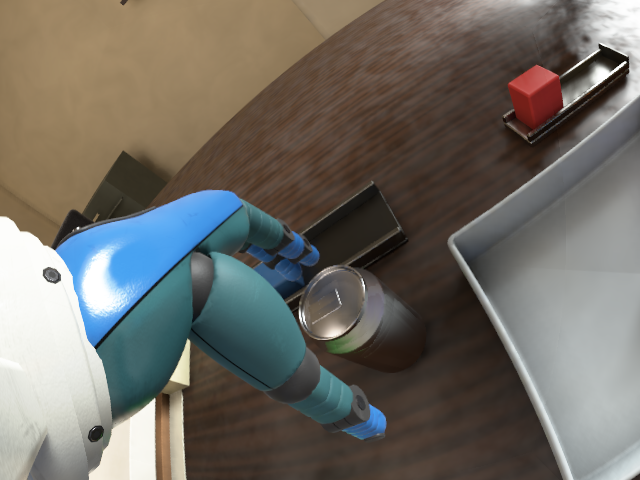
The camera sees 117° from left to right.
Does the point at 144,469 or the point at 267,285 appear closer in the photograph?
the point at 267,285

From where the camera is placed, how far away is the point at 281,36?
198.3 centimetres

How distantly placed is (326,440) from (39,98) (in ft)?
10.243

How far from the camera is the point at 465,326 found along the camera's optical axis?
0.774ft

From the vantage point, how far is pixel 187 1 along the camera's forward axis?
5.341 feet

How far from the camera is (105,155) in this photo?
2.274m

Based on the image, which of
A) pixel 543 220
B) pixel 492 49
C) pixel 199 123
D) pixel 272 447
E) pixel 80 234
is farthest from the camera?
pixel 199 123

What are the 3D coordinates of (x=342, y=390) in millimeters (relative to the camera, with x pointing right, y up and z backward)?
(9, -57, -110)

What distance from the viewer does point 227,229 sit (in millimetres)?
107

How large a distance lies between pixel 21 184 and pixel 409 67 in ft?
11.900

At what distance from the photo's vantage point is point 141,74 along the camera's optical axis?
1.911 metres

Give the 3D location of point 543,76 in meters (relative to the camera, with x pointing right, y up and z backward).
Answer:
(0.226, 0.165, -0.229)

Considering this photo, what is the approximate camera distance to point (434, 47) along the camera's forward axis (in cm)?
47.6

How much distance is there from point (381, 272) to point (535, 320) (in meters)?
0.162

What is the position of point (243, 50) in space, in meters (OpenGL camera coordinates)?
(-0.572, 1.418, -2.000)

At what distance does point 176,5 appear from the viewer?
1626 millimetres

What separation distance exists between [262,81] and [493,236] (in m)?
2.402

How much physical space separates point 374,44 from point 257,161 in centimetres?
39.3

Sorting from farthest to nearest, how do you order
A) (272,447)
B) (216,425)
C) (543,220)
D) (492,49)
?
(492,49), (216,425), (272,447), (543,220)

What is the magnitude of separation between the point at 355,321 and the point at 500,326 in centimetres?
9.7

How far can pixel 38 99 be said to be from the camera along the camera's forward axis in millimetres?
1704

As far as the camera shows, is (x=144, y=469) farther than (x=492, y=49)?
No

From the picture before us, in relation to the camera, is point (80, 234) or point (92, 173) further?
point (92, 173)
